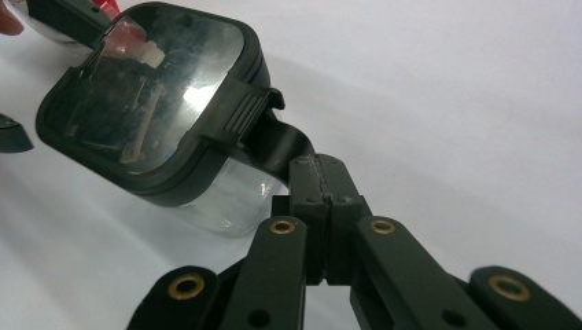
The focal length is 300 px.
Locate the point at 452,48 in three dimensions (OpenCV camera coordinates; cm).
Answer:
(10.6, -7.6, 19.4)

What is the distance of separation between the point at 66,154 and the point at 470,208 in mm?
180

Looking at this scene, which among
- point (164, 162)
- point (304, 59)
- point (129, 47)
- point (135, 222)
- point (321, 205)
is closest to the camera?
point (321, 205)

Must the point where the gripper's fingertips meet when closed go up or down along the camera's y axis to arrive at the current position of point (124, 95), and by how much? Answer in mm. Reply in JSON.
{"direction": "up", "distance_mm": 33}

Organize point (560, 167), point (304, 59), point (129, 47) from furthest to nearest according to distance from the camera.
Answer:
point (304, 59) > point (560, 167) > point (129, 47)

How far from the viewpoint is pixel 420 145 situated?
0.556 feet

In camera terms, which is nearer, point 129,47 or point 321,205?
point 321,205

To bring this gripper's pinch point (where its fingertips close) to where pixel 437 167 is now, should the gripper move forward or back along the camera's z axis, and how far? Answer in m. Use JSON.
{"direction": "forward", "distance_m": 0.050}

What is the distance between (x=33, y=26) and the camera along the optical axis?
22.1cm

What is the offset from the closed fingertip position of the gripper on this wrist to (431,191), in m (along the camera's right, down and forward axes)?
(0.066, 0.008, 0.045)

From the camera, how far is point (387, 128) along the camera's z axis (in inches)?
7.02

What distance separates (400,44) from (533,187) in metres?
0.12

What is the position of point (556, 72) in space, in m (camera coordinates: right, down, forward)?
(0.154, -0.053, 0.171)

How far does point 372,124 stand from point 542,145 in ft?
0.29

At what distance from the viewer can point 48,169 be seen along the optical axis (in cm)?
21.8

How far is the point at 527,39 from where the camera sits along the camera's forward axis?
18.5 centimetres

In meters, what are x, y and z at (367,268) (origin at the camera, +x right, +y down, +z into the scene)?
(0.016, 0.022, 0.064)

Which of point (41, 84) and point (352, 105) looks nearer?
point (352, 105)

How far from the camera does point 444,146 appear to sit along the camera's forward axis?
0.546 ft

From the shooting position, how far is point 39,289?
0.18 meters

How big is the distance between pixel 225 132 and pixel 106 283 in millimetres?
136

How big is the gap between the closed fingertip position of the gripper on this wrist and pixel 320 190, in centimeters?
2.9

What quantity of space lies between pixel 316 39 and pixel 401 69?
6.7cm

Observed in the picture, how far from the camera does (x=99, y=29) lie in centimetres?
20.2

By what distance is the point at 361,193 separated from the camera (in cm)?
16.5

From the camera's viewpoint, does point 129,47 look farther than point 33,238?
No

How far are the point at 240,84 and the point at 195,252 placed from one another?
0.348 ft
